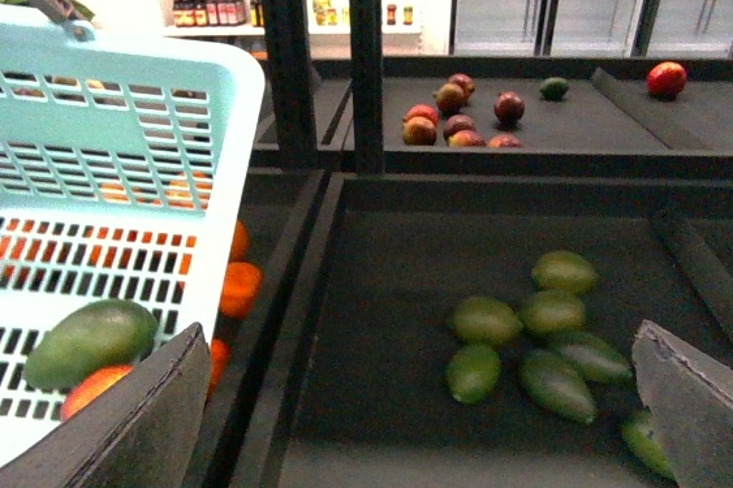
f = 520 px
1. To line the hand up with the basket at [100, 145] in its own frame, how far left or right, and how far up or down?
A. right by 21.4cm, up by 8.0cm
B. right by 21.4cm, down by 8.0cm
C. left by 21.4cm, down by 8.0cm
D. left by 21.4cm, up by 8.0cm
C.
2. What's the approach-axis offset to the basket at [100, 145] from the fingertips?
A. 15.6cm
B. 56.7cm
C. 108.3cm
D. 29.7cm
D.
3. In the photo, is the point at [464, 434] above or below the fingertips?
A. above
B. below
B.
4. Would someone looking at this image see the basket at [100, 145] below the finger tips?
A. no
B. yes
A.
